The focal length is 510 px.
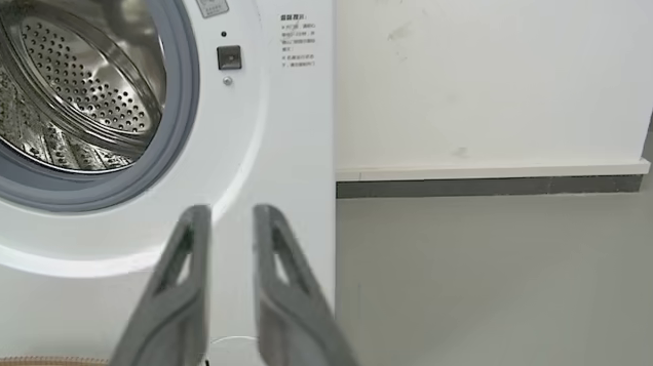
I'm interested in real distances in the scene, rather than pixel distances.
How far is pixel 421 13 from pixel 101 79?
24.57 inches

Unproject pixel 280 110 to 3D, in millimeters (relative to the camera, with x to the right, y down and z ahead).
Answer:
(-45, -69, 484)

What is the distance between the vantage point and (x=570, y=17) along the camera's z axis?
105.8 centimetres

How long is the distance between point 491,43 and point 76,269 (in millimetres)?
880

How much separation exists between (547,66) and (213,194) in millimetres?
820

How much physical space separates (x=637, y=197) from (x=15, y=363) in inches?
48.61

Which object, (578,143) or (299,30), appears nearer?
(299,30)

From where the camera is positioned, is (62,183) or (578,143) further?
(578,143)

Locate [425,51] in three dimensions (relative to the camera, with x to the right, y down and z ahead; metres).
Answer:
(0.190, -0.264, 1.088)

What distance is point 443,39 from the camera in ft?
3.529

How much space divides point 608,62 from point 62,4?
3.356 feet

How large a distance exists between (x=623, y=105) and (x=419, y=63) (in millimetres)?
413

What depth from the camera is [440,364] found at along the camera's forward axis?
79.2 centimetres

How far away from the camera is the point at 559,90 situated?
113.0 centimetres

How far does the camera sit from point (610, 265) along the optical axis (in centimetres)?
100.9

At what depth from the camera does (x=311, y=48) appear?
1.506 ft

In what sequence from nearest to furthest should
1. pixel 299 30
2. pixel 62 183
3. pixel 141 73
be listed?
1. pixel 299 30
2. pixel 62 183
3. pixel 141 73

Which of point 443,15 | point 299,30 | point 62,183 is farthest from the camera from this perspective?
point 443,15

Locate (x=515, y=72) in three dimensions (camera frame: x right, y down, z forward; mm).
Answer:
(366, -221, 1110)

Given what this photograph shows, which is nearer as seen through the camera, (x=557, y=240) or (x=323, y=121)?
(x=323, y=121)

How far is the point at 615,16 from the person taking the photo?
3.471 ft

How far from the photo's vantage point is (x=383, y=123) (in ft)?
3.816

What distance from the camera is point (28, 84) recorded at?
32.27 inches
